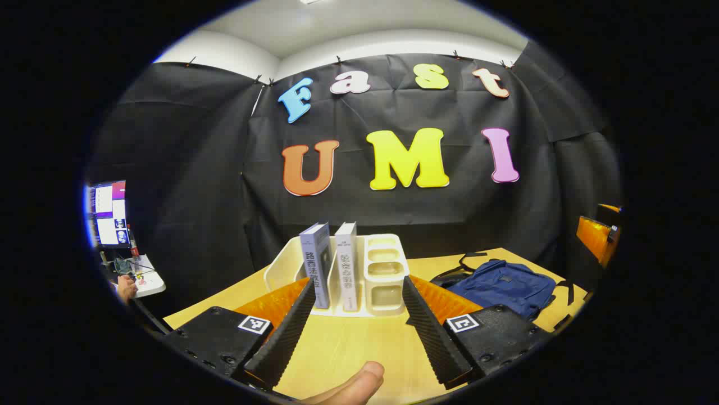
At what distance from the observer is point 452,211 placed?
0.695 meters

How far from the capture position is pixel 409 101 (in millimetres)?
716

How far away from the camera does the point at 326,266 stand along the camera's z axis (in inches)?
17.93

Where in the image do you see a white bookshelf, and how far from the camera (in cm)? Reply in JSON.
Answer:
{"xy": [286, 261], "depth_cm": 48.1}

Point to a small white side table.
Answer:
(146, 284)

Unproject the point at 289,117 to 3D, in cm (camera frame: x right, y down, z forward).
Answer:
(-40.0, -56.7, 84.7)

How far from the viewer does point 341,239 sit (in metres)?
0.367

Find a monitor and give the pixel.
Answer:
(108, 214)

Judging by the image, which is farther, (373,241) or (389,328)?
(373,241)

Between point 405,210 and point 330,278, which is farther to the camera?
point 405,210

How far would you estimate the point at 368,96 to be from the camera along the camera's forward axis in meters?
0.762

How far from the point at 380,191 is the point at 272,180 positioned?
21.52 inches

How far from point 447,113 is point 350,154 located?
1.771 feet

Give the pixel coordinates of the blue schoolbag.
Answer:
[506,287]

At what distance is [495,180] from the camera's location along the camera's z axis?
2.036 ft

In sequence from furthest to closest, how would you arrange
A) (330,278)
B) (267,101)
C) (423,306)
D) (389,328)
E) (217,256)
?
(267,101) > (217,256) > (330,278) > (389,328) > (423,306)

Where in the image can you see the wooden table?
[348, 349]

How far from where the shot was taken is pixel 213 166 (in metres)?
0.676

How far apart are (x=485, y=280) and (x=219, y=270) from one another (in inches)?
45.07

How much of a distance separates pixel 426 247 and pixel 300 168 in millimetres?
727

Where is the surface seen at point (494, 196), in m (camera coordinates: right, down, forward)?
(0.615, -0.042, 0.636)

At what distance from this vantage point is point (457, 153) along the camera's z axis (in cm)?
67.2
